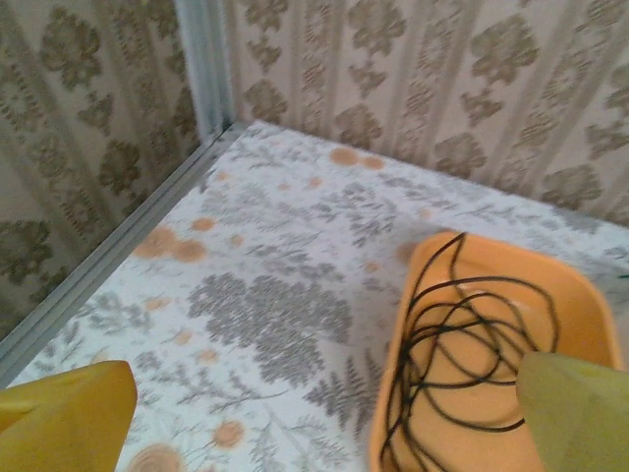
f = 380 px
Q1. What depth does the camera see the point at (120, 267) at?
Options: 23.2 cm | 37.9 cm
A1. 37.9 cm

Q2. Distance of the point at (324, 324) from the lens?
Options: 35.5 cm | 19.0 cm | 10.1 cm
A2. 35.5 cm

Q3. Which object, the point at (158, 344) or the point at (427, 195), has more distance to the camera?
Options: the point at (158, 344) | the point at (427, 195)
A3. the point at (427, 195)

